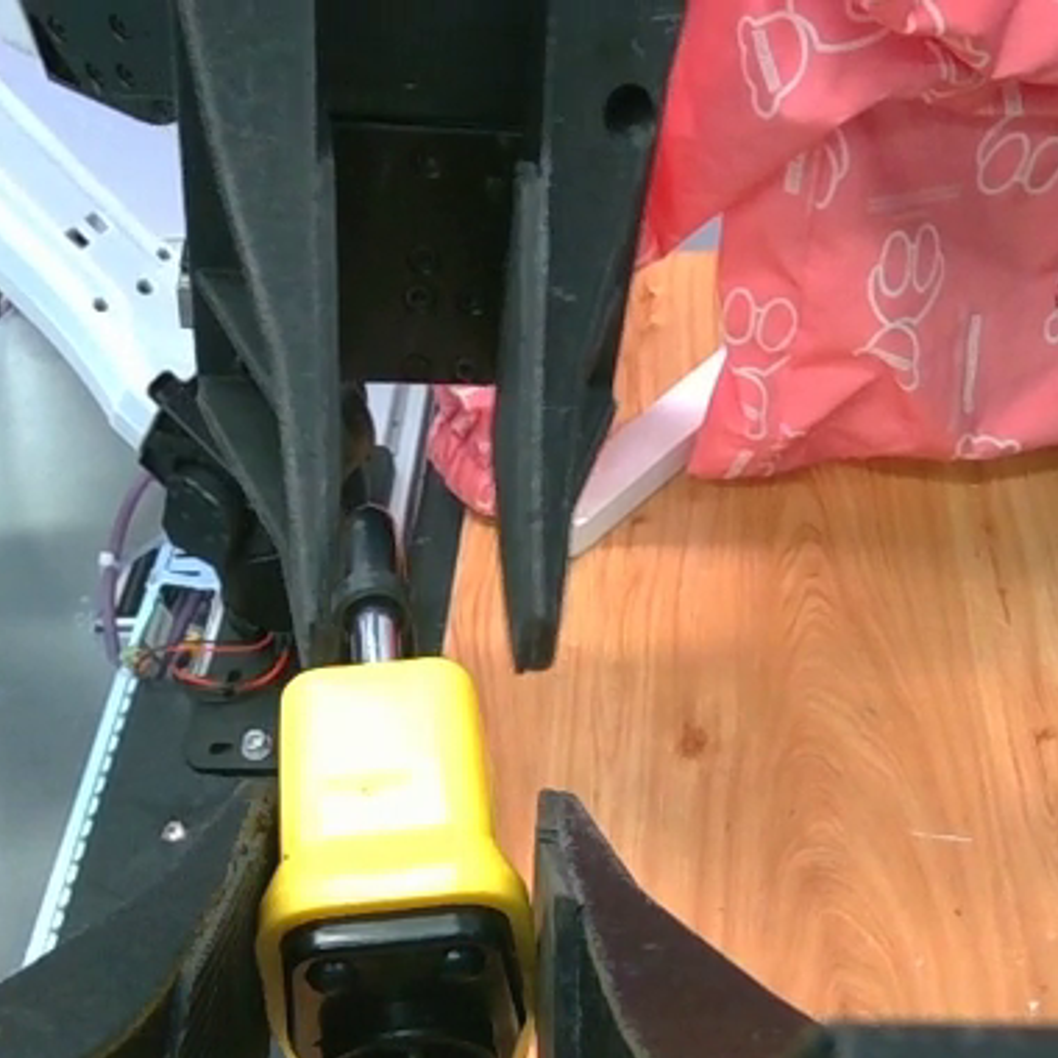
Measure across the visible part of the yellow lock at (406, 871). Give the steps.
Physical size ≈ 2.3 cm
Opposite edges: (278, 874), (514, 870)
Size in pixels = sqrt((514 - 278)^2 + (874 - 870)^2) = 236 px
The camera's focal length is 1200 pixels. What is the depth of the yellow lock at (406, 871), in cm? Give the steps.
Distance from the camera = focal length * physical size / size in pixels = 1200 * 2.3 / 236 = 11.7 cm
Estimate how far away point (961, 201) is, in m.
0.475
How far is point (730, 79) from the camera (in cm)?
41.0
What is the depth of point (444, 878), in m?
0.117
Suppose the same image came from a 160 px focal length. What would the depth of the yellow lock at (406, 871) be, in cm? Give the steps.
Distance from the camera = focal length * physical size / size in pixels = 160 * 2.3 / 236 = 1.6 cm
